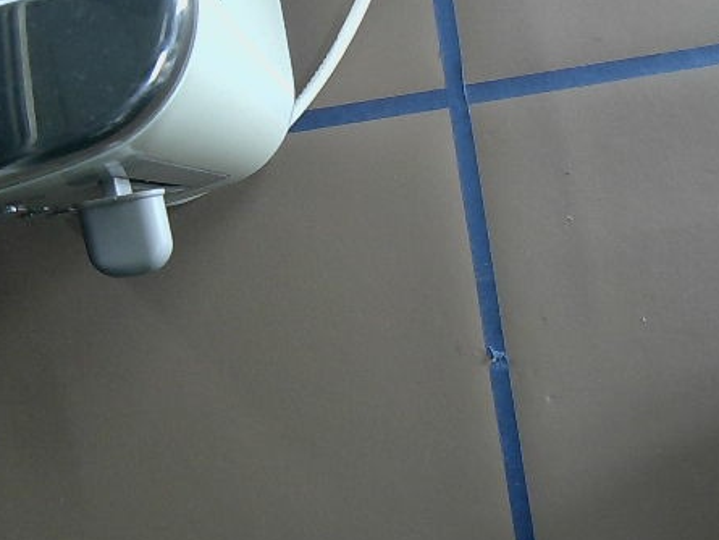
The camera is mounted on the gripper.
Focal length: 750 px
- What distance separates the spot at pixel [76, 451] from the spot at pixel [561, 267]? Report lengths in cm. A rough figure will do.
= 26
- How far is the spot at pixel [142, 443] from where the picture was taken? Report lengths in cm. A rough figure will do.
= 39
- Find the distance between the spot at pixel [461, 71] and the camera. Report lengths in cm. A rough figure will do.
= 36
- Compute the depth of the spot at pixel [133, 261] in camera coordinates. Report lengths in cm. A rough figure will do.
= 24
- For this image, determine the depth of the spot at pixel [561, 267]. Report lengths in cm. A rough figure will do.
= 37
